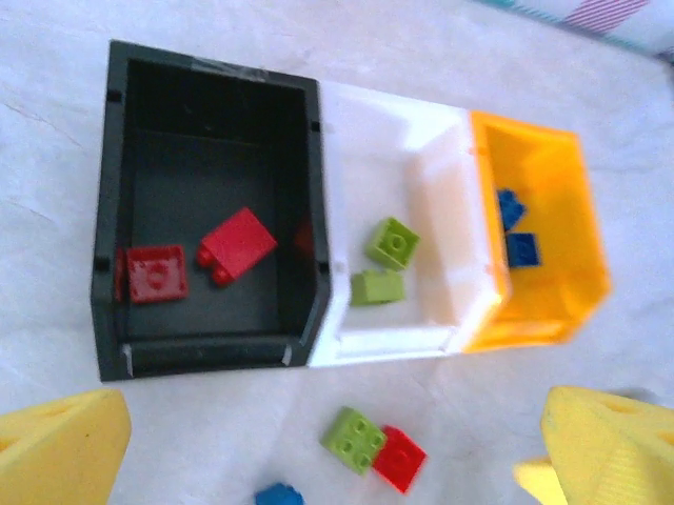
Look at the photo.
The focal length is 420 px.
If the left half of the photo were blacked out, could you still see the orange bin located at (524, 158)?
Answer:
Yes
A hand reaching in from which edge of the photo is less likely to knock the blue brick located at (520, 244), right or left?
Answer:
Left
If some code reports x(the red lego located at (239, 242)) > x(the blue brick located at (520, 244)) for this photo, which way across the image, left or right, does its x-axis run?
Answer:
Left
